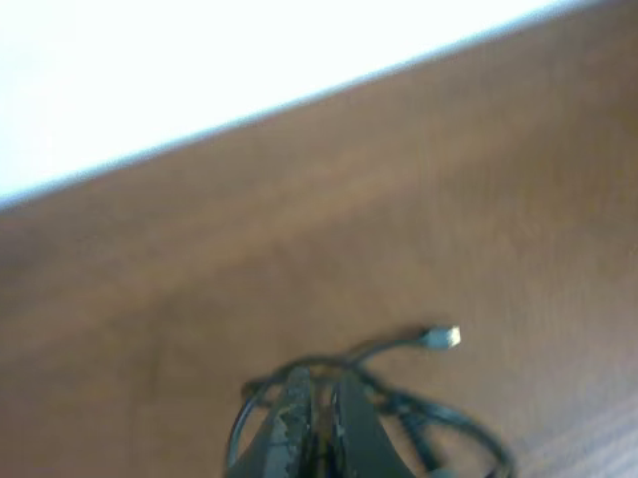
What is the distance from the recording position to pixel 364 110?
45.7cm

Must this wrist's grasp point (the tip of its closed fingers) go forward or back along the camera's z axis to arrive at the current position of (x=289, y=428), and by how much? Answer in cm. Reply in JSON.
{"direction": "back", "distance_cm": 2.8}

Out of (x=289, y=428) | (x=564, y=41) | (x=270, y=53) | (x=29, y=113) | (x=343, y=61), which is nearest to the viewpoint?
(x=289, y=428)

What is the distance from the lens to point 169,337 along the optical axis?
1.139 ft

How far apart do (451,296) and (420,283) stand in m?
0.028

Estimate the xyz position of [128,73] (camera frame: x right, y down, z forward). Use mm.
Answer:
(-156, -136, 357)

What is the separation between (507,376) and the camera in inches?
13.00

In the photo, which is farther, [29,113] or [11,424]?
[29,113]

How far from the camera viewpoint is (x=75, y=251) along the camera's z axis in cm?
38.3

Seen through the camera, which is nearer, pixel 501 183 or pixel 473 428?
pixel 473 428

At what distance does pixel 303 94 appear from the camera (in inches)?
18.26

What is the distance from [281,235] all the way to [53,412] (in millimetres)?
219

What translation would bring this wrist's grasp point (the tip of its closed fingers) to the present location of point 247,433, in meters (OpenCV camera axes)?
(-0.053, 0.108, 0.219)

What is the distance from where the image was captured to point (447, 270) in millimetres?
372

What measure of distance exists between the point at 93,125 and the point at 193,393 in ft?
0.809

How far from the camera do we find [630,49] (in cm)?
50.4

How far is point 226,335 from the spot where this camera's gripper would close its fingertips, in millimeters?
267

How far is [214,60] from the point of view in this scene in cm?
38.2

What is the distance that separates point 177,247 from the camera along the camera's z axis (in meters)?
0.384

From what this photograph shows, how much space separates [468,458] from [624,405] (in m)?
0.130

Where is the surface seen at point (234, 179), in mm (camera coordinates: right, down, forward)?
(-80, -57, 417)

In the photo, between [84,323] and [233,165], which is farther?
[233,165]

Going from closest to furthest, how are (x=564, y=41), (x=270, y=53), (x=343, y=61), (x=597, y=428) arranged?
(x=597, y=428), (x=270, y=53), (x=343, y=61), (x=564, y=41)

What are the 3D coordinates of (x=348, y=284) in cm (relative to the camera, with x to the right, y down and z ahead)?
(2.6, 3.9, 36.7)

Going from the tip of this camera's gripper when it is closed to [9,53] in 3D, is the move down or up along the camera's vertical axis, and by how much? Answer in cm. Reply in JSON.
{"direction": "up", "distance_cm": 16.3}

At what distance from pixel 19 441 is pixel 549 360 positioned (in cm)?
40.2

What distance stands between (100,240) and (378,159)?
26.8 centimetres
